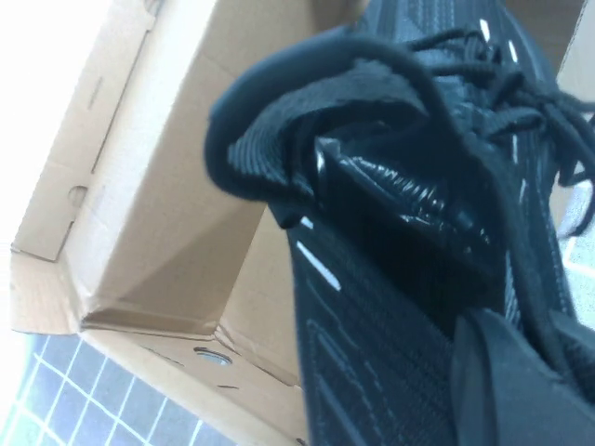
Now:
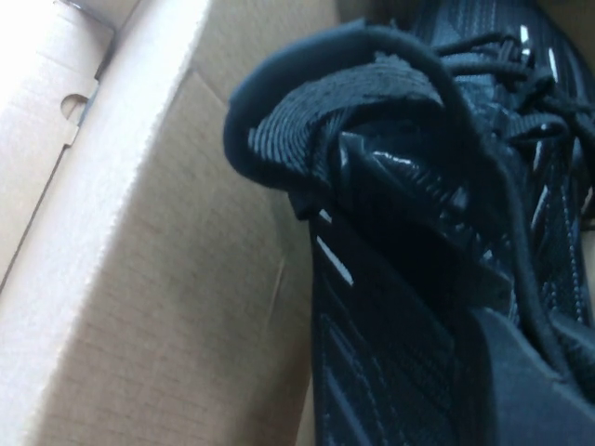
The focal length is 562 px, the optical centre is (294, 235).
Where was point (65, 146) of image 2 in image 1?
[146, 31]
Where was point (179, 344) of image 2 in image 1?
[191, 180]
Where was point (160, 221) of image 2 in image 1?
[182, 127]
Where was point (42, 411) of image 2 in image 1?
[134, 201]
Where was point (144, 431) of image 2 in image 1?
[175, 214]
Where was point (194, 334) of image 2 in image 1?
[199, 176]
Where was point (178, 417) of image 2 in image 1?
[190, 210]
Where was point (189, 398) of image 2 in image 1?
[196, 203]
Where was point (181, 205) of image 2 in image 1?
[193, 119]
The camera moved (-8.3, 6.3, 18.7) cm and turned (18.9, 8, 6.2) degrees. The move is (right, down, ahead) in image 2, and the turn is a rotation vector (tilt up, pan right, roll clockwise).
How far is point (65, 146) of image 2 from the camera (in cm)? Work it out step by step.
Match in image 1: (146, 31)
Lens distortion: small
Without the rotation = (146, 31) rotated by (-18.9, -8, -6.2) degrees = (58, 241)
Parallax in y = 241 - 146 = 95 px
Pixels from centre = 241 - 235 = 6 px
Depth = (focal length * move down - pixels from centre * move ahead) / parallax = (562 * 6.3 - 6 * 18.7) / 95 = (3540.6 - 112.2) / 95 = 3428.4 / 95 = 36.1 cm
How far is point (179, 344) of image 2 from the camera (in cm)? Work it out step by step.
Match in image 1: (191, 180)
Lens distortion: small
Without the rotation = (191, 180) rotated by (-18.9, -8, -6.2) degrees = (107, 386)
Parallax in x = 107 - 179 = -72 px
Pixels from centre = 107 - 294 = -187 px
Depth = (focal length * move right - pixels from centre * move ahead) / parallax = (562 * (-8.3) - (-187) * 18.7) / (-72) = (-4664.6 - (-3496.9)) / (-72) = -1167.7 / (-72) = 16.2 cm
